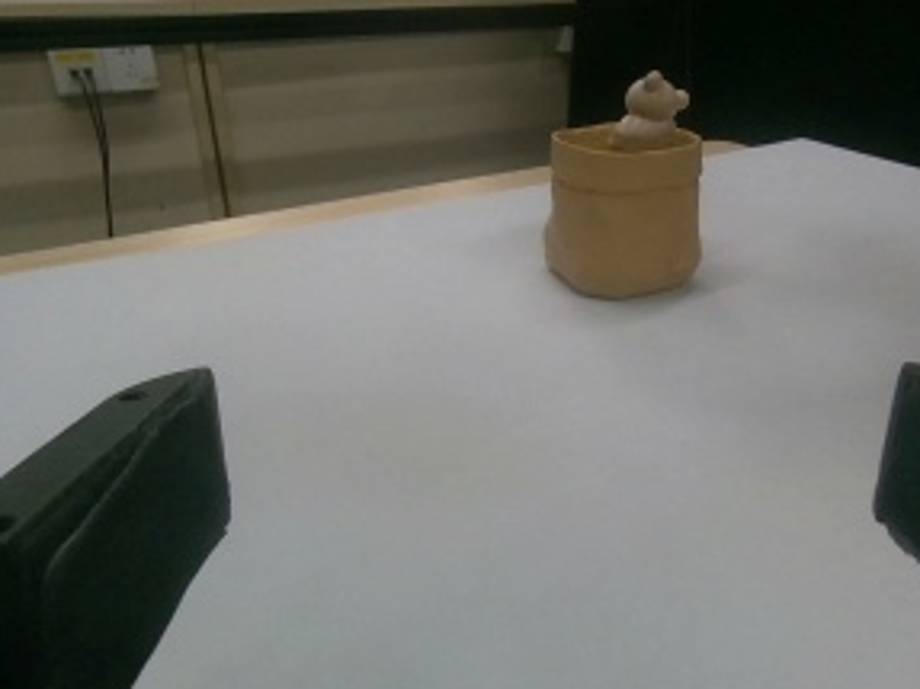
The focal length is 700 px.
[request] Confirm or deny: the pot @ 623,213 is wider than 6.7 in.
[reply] No
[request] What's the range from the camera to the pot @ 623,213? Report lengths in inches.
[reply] Approximately 13.5 in.
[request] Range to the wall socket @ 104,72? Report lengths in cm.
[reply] The depth is 125.4 cm.
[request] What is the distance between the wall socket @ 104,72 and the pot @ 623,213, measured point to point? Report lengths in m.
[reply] Estimated: 1.262 m.
